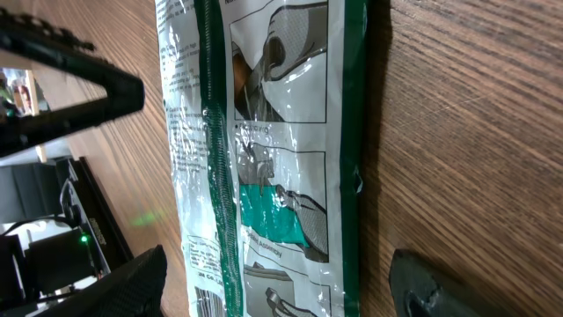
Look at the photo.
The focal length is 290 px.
forward distance from the fingertips along the gripper's pointing direction to the package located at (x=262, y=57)	1.4 inches
the package offset from gripper (L/R)	0.2 inches left
EE-frame vertical error the package	2.4 inches up
